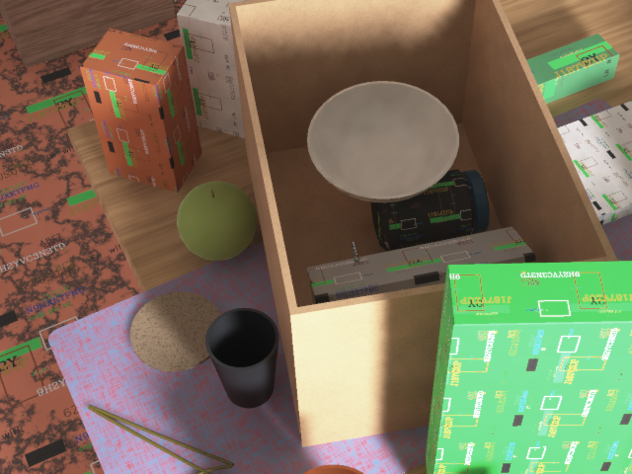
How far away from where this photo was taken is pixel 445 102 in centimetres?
118.5

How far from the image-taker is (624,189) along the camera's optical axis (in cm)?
112.4

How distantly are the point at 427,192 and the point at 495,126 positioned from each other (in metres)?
0.102

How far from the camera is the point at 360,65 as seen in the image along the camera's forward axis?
111.7 cm

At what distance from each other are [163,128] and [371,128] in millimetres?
219

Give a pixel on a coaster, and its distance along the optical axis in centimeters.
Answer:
(173, 331), 104.7 centimeters

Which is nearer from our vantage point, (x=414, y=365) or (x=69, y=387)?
(x=414, y=365)

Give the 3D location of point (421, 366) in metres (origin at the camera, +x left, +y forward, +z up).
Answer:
(-0.090, 0.891, -0.111)

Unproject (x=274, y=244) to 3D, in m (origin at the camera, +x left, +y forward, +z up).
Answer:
(0.036, 0.879, -0.006)

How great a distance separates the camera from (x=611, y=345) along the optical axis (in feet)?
2.345

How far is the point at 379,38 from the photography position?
109.2 centimetres

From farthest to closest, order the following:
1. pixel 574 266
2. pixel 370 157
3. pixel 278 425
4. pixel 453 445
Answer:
1. pixel 370 157
2. pixel 278 425
3. pixel 453 445
4. pixel 574 266

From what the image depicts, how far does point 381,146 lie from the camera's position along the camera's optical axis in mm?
1086

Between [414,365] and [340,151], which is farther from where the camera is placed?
[340,151]

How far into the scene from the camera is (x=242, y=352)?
100.2 cm

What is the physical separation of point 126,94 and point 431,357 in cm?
42.6

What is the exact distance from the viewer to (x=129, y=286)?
2038 mm

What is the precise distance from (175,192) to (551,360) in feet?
1.843

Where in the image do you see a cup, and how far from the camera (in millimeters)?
(244, 349), 999 millimeters
